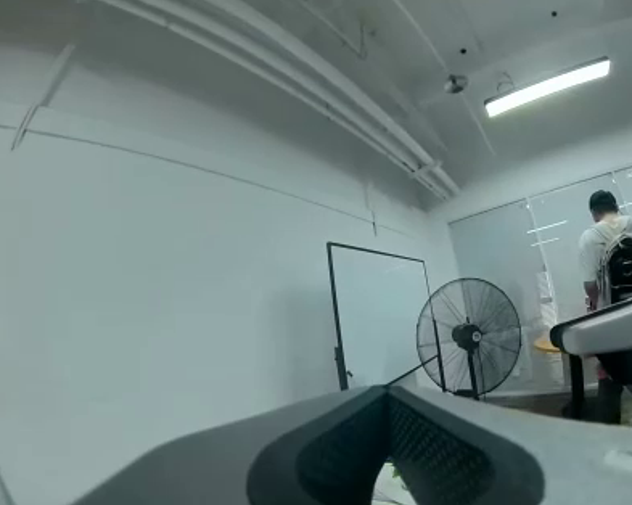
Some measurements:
Prompt: Determine whether the surface at (192, 119) or the surface at (545, 224) is closer to the camera.
Response: The surface at (192, 119) is closest.

Prompt: Which of the surface at (287, 184) and the surface at (211, 303) is at the greater distance from the camera?
Response: My answer is the surface at (287, 184).

Prompt: I need to know which of the surface at (452, 243) and the surface at (290, 277) is farther from the camera.
Response: Probably the surface at (452, 243).

Prompt: Checking: how far is the surface at (287, 184) from the surface at (545, 224)?
Response: It comes to 265 centimetres.

Prompt: I'd like the distance from the camera to the surface at (594, 142).
Response: The camera is 145 centimetres from the surface at (594, 142).

